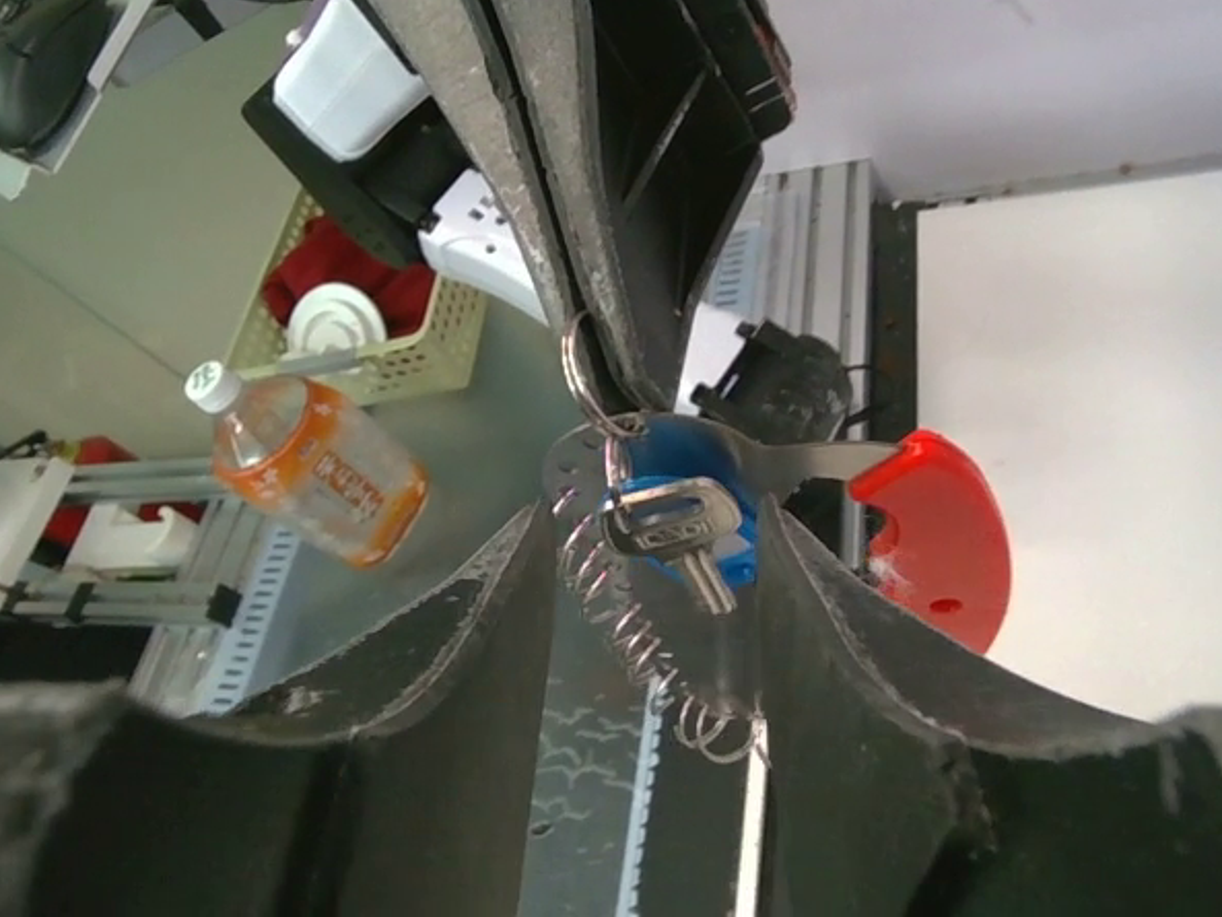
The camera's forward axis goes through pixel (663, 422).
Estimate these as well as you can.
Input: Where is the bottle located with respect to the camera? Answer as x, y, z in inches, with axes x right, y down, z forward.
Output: [-9.4, 0.9, 23.5]
